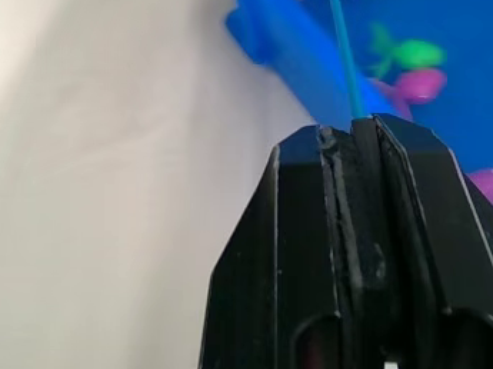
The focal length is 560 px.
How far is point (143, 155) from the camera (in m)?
0.271
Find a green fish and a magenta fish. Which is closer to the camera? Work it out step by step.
Green fish: pixel (413, 55), depth ≈ 26.0 cm
Magenta fish: pixel (492, 180), depth ≈ 22.6 cm
Depths: 22.6 < 26.0
Closer: magenta fish
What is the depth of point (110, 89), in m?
0.292
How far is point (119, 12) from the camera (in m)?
0.318
